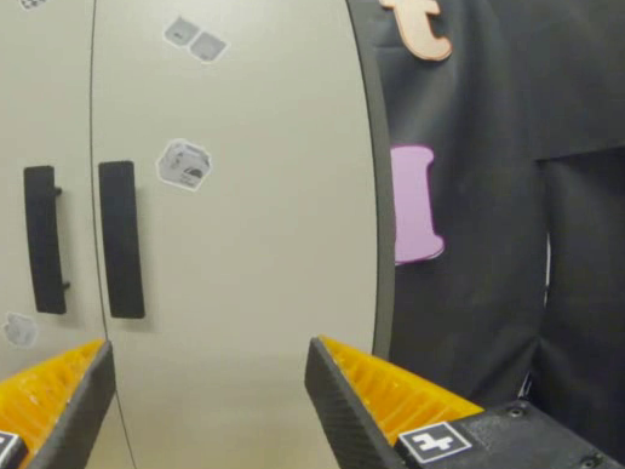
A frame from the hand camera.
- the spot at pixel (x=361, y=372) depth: 5.2 inches
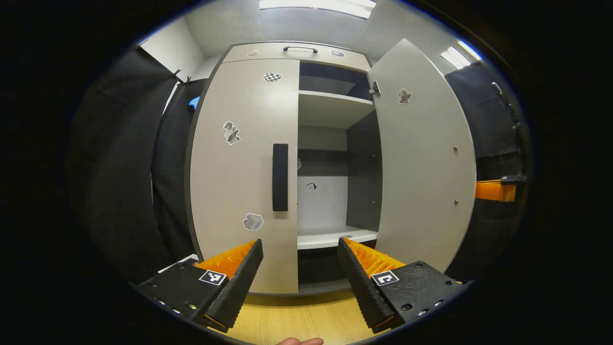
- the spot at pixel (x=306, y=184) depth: 25.0 inches
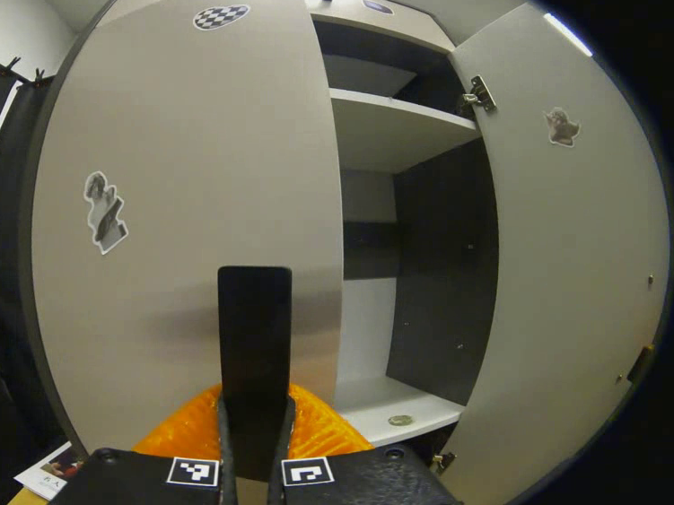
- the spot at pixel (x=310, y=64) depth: 8.0 inches
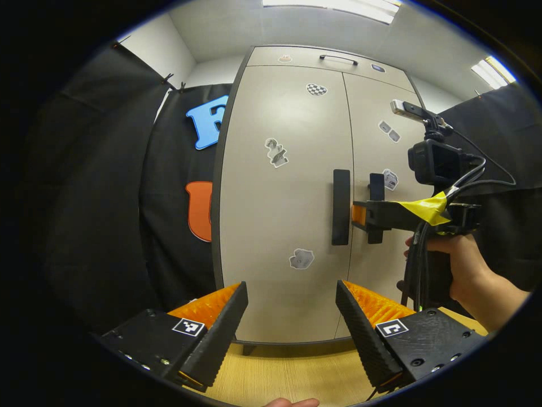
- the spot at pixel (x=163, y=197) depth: 28.1 inches
